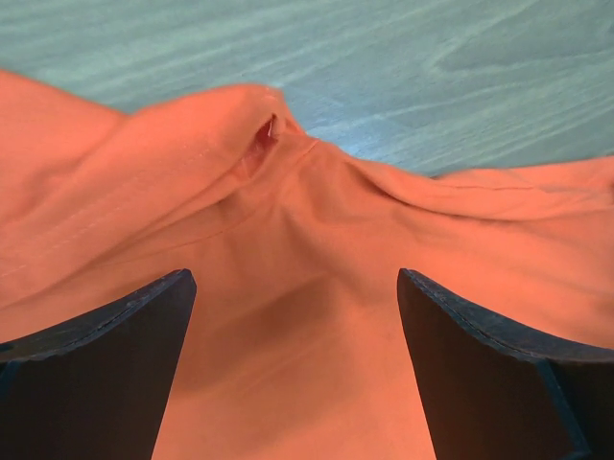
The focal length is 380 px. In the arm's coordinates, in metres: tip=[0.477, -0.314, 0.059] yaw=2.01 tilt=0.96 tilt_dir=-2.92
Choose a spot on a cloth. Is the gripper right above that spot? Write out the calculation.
Cloth: at (297, 316)
Going straight down, the gripper lands at: (278, 271)
Error right in the image ≈ 0.009 m
Error up in the image ≈ -0.022 m
Image right, in the arm's axes = (cos(yaw), sin(yaw)) = (cos(2.01), sin(2.01)) = (-0.425, 0.905)
Image up, in the arm's axes = (-sin(yaw), cos(yaw)) = (-0.905, -0.425)
Move = error right * image right + error up * image up = 0.009 * (-0.425, 0.905) + (-0.022) * (-0.905, -0.425) = (0.016, 0.017) m
New position = tip + move = (0.477, -0.314) + (0.016, 0.017) = (0.493, -0.297) m
Length of the move = sqrt(0.016^2 + 0.017^2) = 0.023 m
Lined up (within 0.02 m)? 0.023 >= 0.02, so no
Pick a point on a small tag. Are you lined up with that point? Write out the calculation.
Small tag: at (269, 130)
Going straight down, the gripper lands at: (278, 271)
Error right in the image ≈ -0.007 m
Error up in the image ≈ 0.065 m
Image right, in the arm's axes = (cos(yaw), sin(yaw)) = (cos(2.01), sin(2.01)) = (-0.425, 0.905)
Image up, in the arm's axes = (-sin(yaw), cos(yaw)) = (-0.905, -0.425)
Move = error right * image right + error up * image up = -0.007 * (-0.425, 0.905) + 0.065 * (-0.905, -0.425) = (-0.056, -0.034) m
New position = tip + move = (0.477, -0.314) + (-0.056, -0.034) = (0.421, -0.348) m
Length of the move = sqrt((-0.056)^2 + (-0.034)^2) = 0.066 m
Lined up (within 0.02 m)? 0.066 >= 0.02, so no
